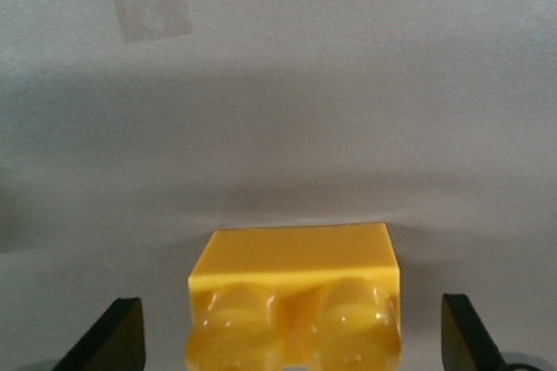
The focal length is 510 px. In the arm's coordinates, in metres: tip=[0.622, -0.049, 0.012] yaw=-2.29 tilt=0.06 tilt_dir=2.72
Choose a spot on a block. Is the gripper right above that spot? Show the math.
Block: at (292, 297)
Going straight down, the gripper lands at: (295, 305)
Offset right in the picture ≈ -0.001 m
Offset up in the picture ≈ 0.010 m
Picture right, in the arm's axes = (cos(yaw), sin(yaw)) = (cos(-2.29), sin(-2.29)) = (-0.659, -0.752)
Picture up, in the arm's axes = (-sin(yaw), cos(yaw)) = (0.752, -0.659)
Move = offset right * picture right + offset up * picture up = -0.001 * (-0.659, -0.752) + 0.010 * (0.752, -0.659) = (0.008, -0.006) m
New position = tip + move = (0.622, -0.049) + (0.008, -0.006) = (0.630, -0.055) m
Distance to move = sqrt(0.008^2 + (-0.006)^2) = 0.010 m
Lined up (within 0.02 m)? 0.010 < 0.02, so yes
